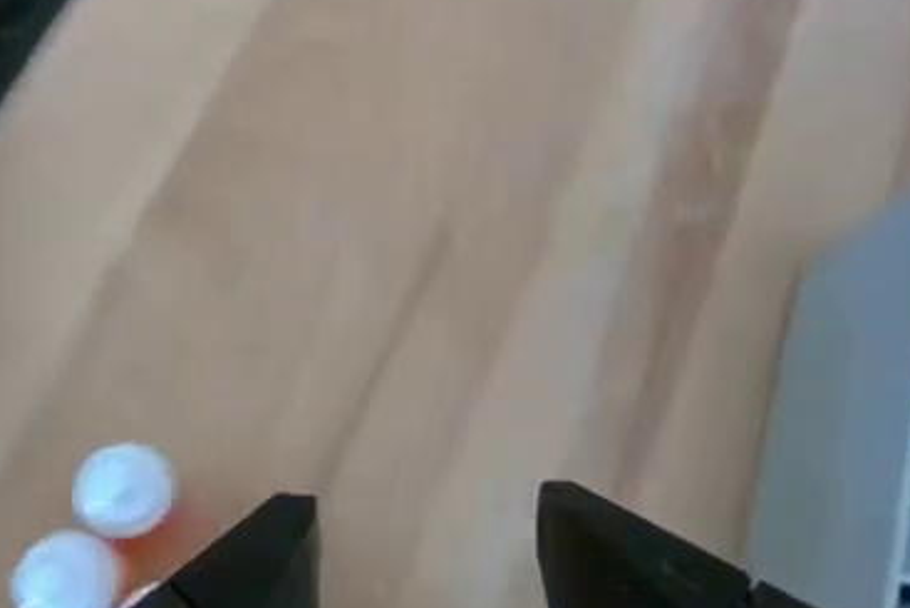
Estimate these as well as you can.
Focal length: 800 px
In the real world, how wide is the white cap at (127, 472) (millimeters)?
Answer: 18 millimeters
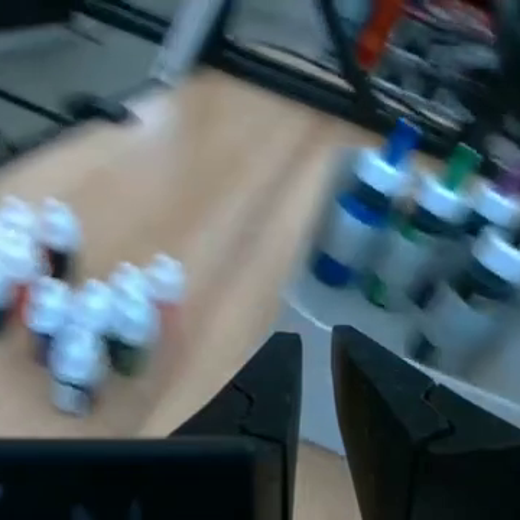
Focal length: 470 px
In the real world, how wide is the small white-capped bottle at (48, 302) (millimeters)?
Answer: 17 millimeters
